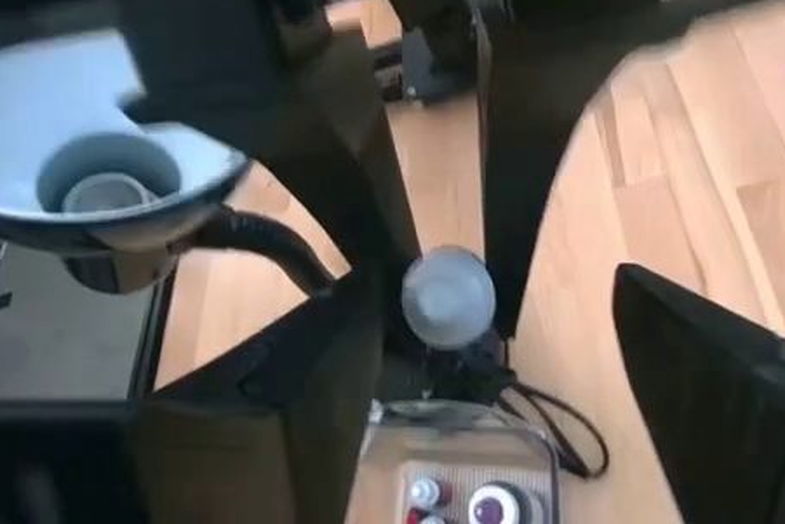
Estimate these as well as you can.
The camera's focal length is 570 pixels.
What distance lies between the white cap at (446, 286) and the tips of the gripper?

Roughly 0.013 m.

